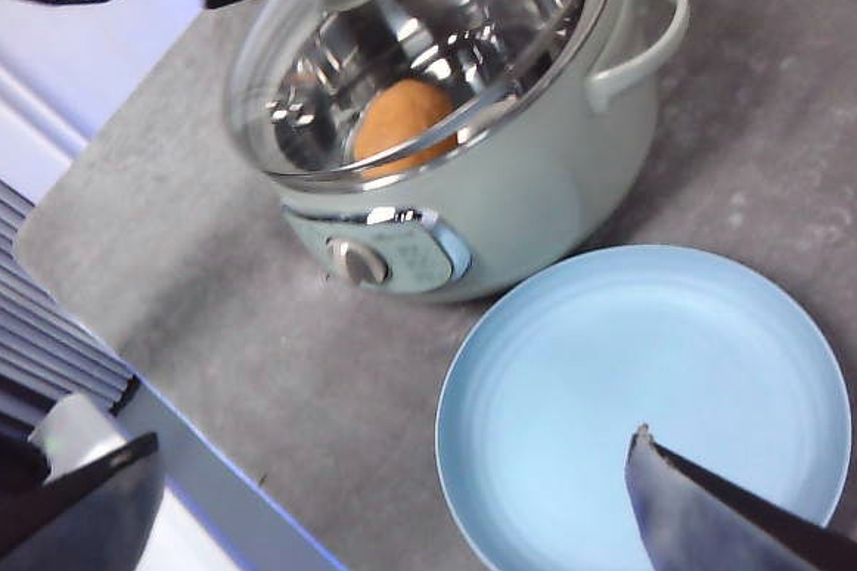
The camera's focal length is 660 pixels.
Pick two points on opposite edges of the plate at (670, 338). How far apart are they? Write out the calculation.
Actual size ≈ 19.9 cm
Opposite edges: (471, 543), (805, 313)
Size in the image = sqrt((805 - 471)^2 + (543 - 313)^2) = 406 px
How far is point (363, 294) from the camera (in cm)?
49.1
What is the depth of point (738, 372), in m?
0.34
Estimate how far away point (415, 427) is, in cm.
41.6
